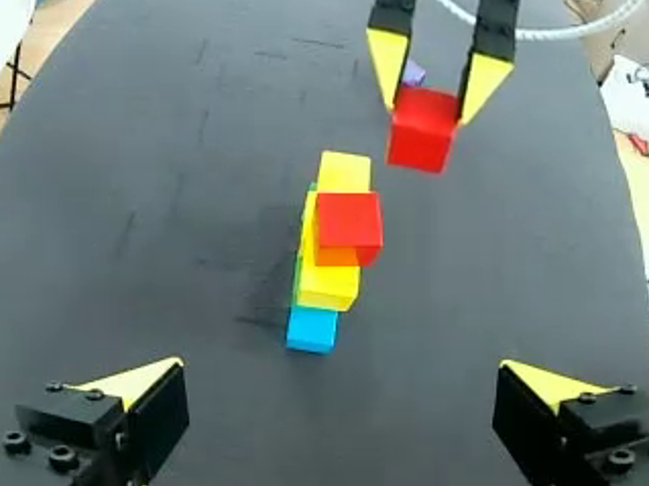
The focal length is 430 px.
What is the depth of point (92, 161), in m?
0.332
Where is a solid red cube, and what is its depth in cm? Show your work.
Location: (426, 114)
Opposite edges: (390, 123), (452, 135)
Span in pixels = √((452 − 390)² + (135 − 123)²) = 63 px
Real span ≈ 3.0 cm
Distance = focal length × real span ÷ span in pixels = 430 × 3.0 ÷ 63 = 20.5 cm
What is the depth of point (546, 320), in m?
0.330
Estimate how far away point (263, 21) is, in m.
0.451
